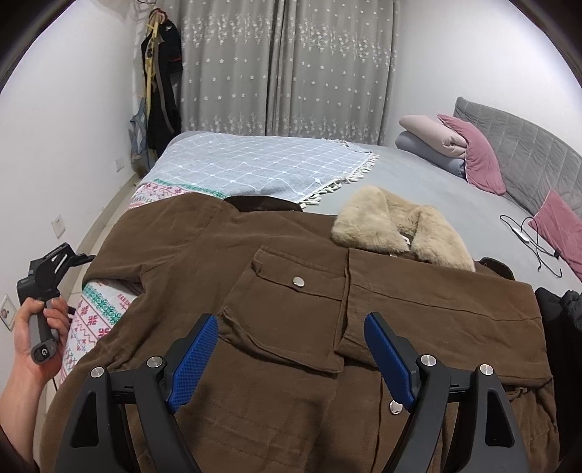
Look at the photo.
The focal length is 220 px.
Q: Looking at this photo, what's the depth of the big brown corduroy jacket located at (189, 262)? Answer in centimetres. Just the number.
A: 23.1
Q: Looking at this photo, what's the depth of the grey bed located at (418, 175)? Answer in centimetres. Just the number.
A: 80.5
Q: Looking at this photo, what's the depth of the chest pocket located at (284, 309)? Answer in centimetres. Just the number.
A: 21.4
